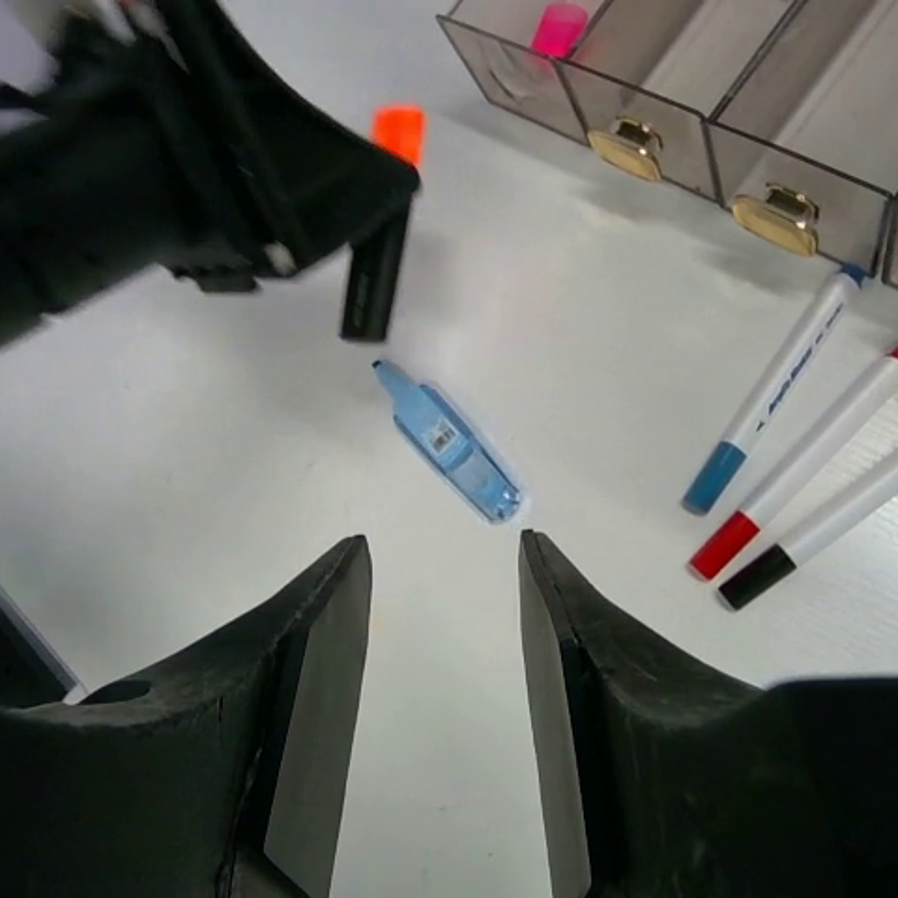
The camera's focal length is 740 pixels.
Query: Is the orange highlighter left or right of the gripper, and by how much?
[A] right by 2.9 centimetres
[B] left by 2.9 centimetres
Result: [B]
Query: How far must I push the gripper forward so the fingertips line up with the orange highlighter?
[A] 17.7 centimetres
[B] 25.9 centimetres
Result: [A]
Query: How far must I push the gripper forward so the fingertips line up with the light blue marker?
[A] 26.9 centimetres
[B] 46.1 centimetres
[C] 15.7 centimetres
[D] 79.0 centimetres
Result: [C]
